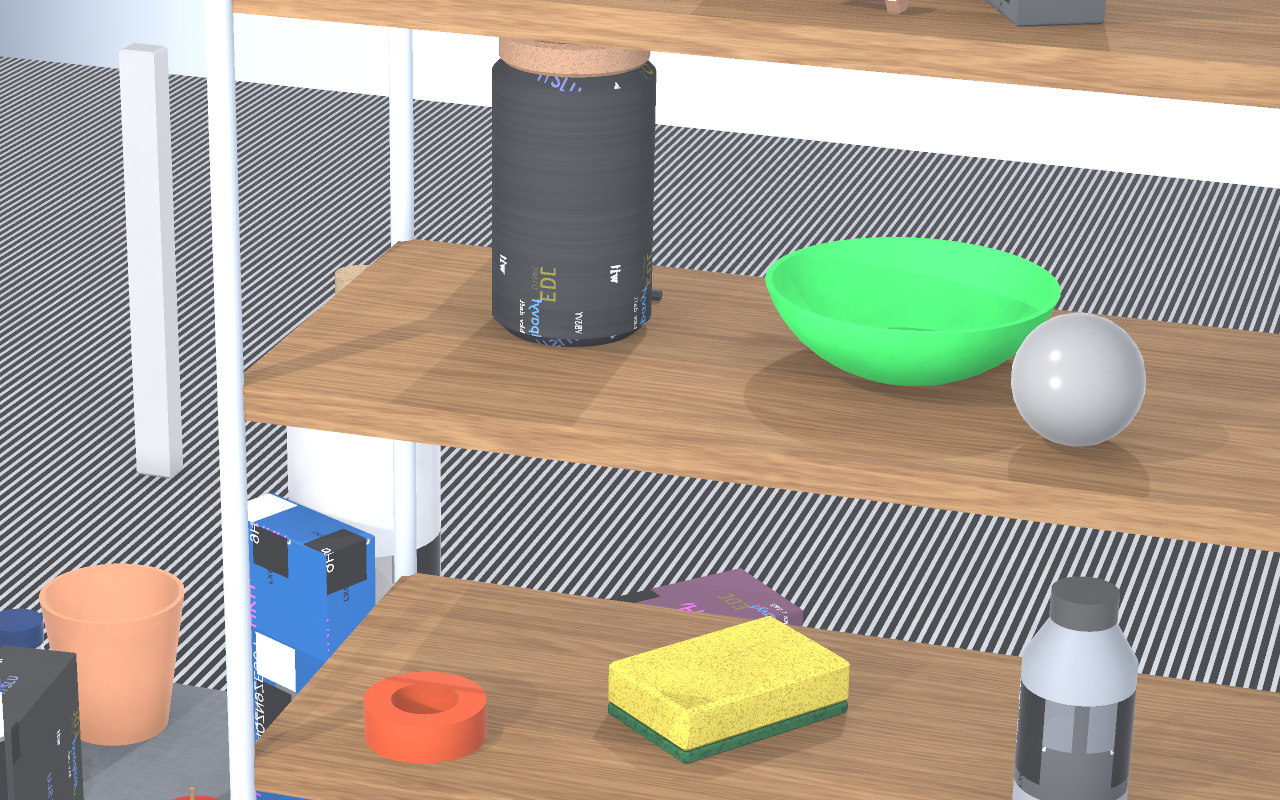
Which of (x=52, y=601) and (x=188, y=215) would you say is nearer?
(x=52, y=601)

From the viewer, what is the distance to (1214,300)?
5370 millimetres

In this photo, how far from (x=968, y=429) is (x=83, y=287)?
4.14 metres

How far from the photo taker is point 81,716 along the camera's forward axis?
1.87 m

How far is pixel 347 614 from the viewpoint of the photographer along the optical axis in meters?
1.72

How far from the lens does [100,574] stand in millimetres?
1907

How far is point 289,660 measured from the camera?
1.75m

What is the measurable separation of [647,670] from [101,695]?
0.51 meters

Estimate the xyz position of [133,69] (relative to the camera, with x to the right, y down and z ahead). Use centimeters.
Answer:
(-70.7, -46.1, 432.1)

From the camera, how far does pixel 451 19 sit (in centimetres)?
127.9

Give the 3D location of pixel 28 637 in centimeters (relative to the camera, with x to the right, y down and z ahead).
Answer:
(-34.0, 13.2, 172.3)

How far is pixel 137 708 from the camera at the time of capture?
1866mm

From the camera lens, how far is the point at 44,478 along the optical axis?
4.53m

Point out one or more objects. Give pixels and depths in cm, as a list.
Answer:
- cup [117,646]: 183.9 cm
- jar [572,191]: 138.7 cm

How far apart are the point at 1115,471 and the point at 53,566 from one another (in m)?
3.12

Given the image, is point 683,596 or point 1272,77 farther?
point 683,596

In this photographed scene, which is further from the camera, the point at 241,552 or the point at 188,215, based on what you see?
the point at 188,215

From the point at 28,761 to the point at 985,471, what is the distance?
1.708 feet
